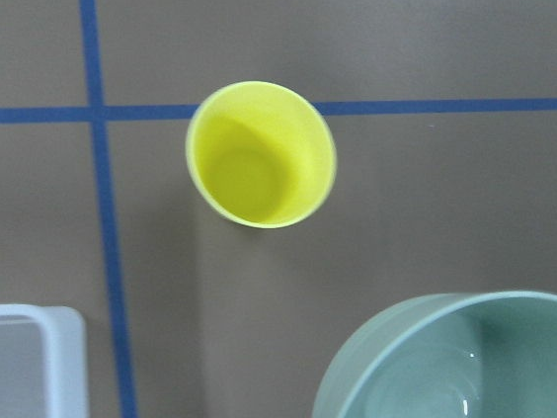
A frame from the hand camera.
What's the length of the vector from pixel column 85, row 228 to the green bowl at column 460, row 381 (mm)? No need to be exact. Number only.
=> 230
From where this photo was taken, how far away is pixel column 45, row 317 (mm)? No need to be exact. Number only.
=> 191
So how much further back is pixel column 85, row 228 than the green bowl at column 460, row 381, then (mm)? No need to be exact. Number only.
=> 92
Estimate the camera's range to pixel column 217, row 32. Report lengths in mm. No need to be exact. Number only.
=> 323
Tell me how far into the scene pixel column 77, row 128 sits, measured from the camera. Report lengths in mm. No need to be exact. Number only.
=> 296
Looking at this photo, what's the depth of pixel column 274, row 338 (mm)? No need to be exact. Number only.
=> 306
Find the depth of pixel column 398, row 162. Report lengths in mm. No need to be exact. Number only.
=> 339
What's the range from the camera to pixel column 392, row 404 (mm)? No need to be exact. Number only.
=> 195
